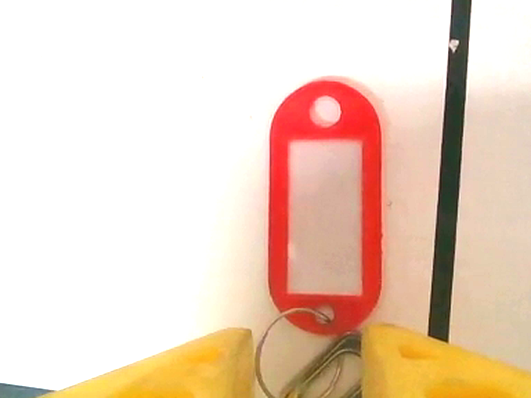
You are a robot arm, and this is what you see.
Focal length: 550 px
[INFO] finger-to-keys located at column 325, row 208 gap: 28 millimeters
